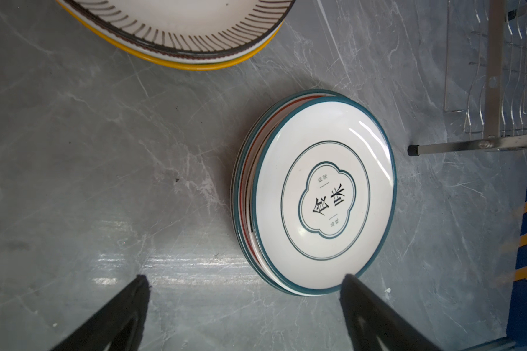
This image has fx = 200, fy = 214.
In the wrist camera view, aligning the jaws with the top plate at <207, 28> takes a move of 31 mm left and 113 mm up.
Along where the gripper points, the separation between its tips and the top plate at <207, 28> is 123 mm.
